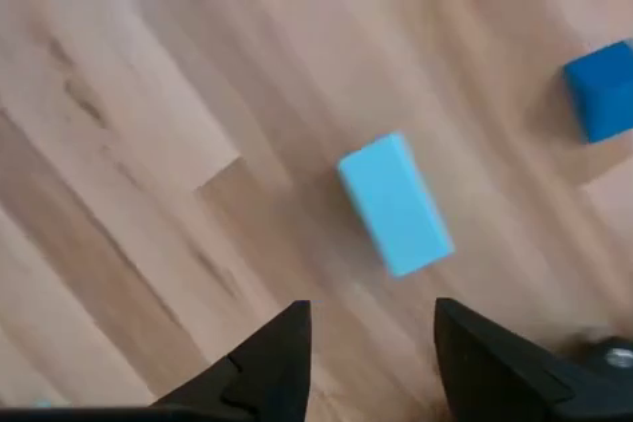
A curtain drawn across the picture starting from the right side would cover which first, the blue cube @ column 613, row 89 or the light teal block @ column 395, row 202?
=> The blue cube
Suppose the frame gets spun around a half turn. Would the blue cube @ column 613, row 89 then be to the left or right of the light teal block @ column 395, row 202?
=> Left
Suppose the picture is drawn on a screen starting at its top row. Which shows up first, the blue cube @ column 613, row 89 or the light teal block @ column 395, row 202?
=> The blue cube
